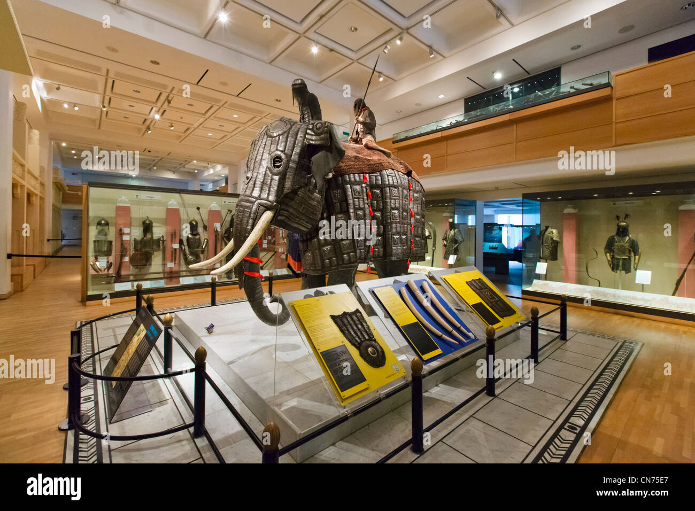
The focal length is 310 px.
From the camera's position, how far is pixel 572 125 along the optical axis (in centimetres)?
507

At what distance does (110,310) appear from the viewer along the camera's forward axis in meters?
4.66

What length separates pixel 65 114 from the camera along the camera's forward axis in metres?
8.37

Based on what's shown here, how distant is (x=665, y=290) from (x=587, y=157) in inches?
94.3

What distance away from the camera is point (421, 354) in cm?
203

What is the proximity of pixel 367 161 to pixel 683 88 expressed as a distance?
185 inches

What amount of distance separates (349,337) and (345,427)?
1.61 ft

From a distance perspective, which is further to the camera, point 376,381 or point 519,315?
point 519,315

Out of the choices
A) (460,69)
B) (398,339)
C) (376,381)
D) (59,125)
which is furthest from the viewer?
(59,125)

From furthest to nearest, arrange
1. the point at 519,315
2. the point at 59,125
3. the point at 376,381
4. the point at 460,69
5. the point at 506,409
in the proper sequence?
the point at 59,125 → the point at 460,69 → the point at 519,315 → the point at 506,409 → the point at 376,381

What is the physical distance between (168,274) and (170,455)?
5.47 m

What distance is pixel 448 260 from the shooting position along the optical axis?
776 cm

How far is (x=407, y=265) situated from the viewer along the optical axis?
3.19 m

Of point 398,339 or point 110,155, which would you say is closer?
point 398,339

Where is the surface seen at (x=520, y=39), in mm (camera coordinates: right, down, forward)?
(2930, -3643, 5301)

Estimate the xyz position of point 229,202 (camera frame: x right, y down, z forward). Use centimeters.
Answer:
(-264, -118, 700)

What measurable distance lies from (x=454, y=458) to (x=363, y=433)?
49 cm

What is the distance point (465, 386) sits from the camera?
238cm

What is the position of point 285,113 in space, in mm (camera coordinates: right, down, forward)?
(-1629, -3745, 8281)

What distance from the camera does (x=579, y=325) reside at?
13.5ft

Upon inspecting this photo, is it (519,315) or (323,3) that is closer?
(519,315)

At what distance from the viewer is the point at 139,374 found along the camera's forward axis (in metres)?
2.51

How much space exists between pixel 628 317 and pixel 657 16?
4.52 meters
